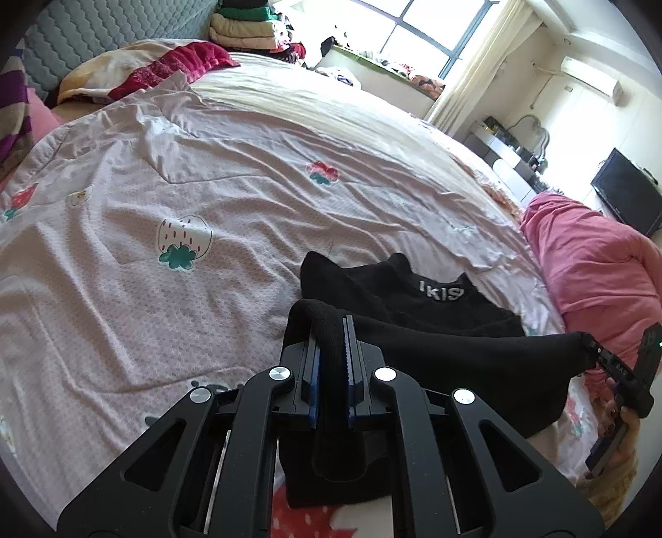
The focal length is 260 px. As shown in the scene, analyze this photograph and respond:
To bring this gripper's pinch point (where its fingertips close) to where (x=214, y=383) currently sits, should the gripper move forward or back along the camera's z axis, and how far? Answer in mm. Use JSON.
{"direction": "forward", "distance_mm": 26}

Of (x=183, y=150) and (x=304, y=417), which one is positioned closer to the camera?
(x=304, y=417)

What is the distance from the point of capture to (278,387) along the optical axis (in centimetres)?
7.3

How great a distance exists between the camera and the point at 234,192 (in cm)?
28.6

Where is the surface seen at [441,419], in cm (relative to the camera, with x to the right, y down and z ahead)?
(3.5, 4.9, 6.3)

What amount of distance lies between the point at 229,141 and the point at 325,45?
2.38 m

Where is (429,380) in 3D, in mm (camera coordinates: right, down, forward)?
(70, 82, 157)

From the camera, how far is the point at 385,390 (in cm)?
7.3

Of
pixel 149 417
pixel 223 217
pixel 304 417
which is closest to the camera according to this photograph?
pixel 304 417

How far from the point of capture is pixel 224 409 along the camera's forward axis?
6.6 centimetres

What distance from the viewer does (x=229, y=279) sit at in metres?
0.22

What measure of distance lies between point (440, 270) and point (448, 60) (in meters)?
3.57

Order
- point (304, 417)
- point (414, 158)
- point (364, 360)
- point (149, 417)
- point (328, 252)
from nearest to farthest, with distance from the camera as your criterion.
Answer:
point (304, 417) < point (364, 360) < point (149, 417) < point (328, 252) < point (414, 158)

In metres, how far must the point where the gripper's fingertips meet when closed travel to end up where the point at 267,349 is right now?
0.08

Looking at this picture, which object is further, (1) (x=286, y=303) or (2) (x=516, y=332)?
(2) (x=516, y=332)

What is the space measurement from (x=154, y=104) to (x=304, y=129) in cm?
31.0

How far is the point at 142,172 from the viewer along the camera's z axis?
0.24 metres

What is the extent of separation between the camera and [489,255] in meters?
0.48

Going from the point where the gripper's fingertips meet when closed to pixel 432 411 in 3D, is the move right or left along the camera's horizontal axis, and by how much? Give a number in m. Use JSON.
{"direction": "right", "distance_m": 0.032}

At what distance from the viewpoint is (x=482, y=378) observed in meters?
0.17

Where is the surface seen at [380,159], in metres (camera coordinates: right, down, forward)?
(0.109, -0.228, 0.514)

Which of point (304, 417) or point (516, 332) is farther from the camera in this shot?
point (516, 332)

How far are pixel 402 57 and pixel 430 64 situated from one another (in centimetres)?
40.0

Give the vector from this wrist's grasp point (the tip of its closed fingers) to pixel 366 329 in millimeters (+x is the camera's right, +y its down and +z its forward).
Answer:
(23, 6, 23)

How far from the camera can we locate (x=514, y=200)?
1.02 metres

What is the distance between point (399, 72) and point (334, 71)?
82.3 centimetres

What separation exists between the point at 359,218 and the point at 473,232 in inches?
12.95
